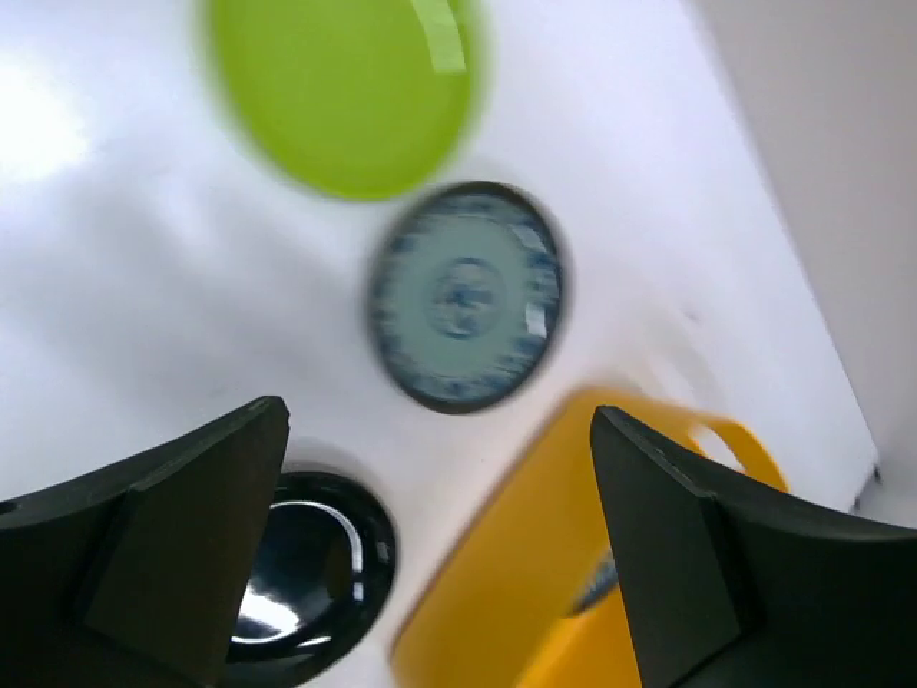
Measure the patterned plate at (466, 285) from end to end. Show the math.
True span ≈ 15.0 cm
Opposite edges: (465, 184), (465, 412)
Span in pixels = 412 − 184 = 228 px
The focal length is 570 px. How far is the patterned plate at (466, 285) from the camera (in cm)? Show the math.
Distance from the camera = focal length × true span ÷ span in pixels = 570 × 15.0 ÷ 228 = 37.5 cm
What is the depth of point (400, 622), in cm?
41.0
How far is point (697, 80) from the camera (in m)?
0.439
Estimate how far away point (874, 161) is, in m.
0.425
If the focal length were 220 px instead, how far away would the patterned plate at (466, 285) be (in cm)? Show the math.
Distance from the camera = focal length × true span ÷ span in pixels = 220 × 15.0 ÷ 228 = 14.5 cm
